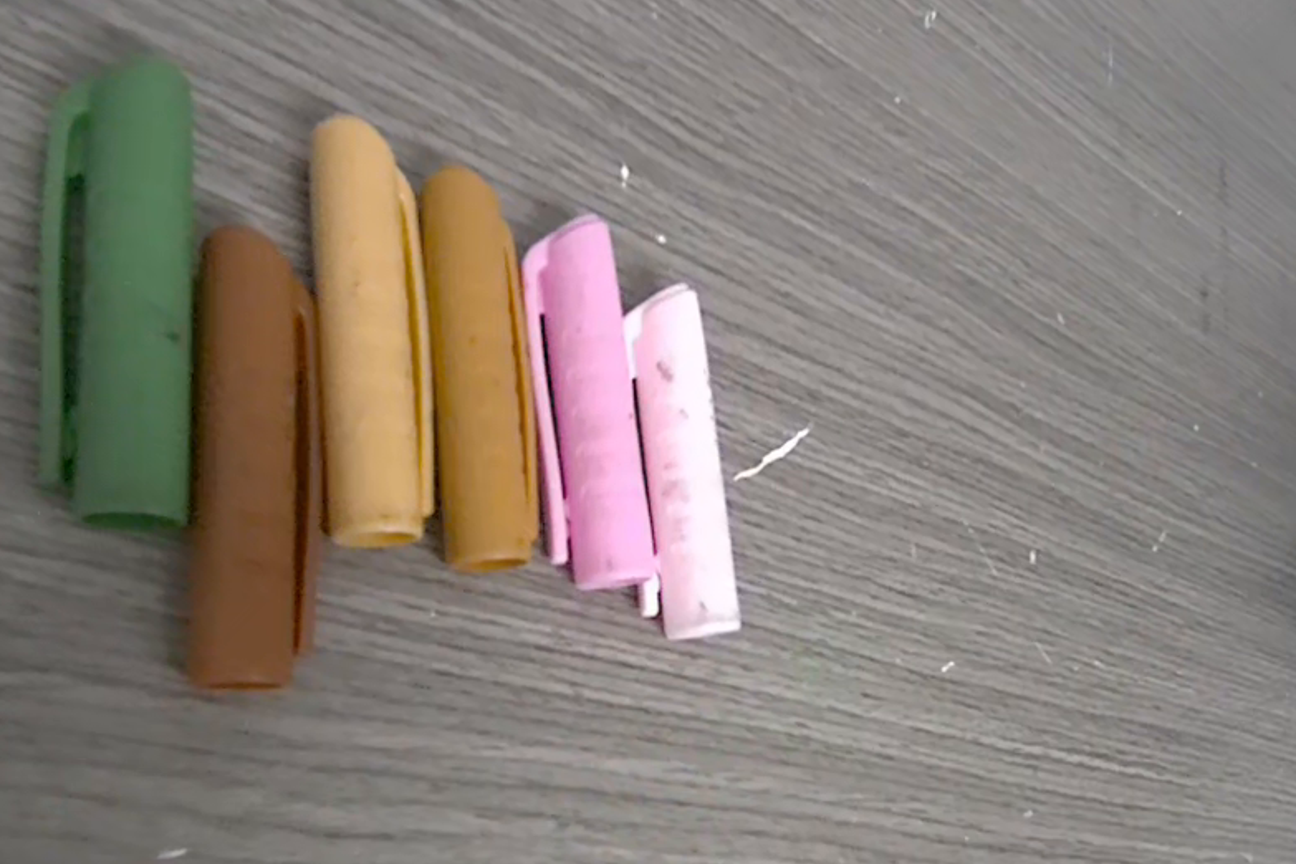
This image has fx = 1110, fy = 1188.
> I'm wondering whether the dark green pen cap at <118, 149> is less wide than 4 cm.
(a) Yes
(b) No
a
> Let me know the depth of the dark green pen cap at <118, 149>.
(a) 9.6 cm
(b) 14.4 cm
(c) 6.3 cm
b
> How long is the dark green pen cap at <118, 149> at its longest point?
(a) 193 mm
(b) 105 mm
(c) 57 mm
c
